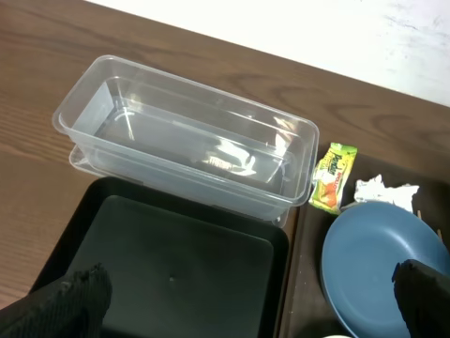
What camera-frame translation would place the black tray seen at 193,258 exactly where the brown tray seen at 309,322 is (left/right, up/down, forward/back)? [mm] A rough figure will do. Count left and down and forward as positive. [-153, +81, -9]
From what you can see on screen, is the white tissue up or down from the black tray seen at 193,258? up
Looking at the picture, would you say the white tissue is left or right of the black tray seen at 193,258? right
